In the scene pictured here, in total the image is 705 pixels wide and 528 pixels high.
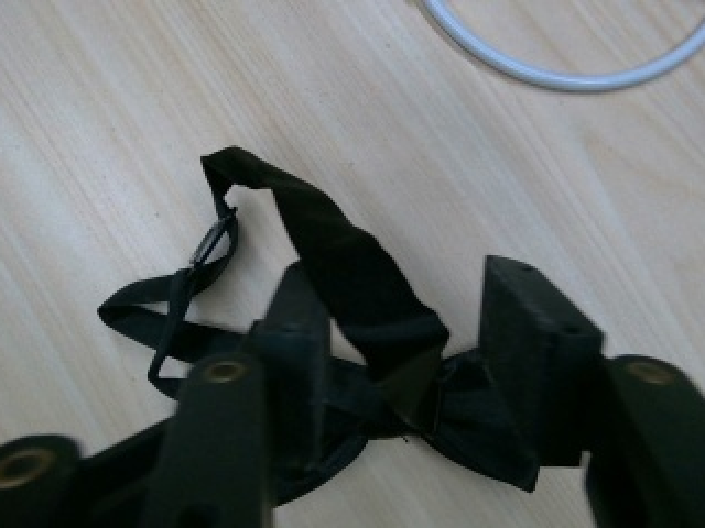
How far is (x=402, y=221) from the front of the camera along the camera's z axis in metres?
0.170

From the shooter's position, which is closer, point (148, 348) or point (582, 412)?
point (582, 412)

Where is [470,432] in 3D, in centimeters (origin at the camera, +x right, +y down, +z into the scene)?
(3.9, 5.5, 15.6)

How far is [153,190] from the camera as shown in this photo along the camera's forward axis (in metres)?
0.170

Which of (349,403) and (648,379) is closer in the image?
(648,379)

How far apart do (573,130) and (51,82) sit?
190 millimetres

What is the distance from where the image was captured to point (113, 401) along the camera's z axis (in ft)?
0.535

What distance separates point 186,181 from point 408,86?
8.7 cm

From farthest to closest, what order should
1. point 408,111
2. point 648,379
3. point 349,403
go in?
point 408,111
point 349,403
point 648,379

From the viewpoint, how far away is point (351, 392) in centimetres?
15.3

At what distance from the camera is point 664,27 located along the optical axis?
17.8 centimetres

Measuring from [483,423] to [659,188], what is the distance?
4.27 inches

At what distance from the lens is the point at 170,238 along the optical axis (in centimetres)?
16.8

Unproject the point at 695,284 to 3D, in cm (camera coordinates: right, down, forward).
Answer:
(12.5, 0.8, 17.0)

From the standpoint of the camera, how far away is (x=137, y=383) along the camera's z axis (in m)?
0.164

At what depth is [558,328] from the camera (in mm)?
72

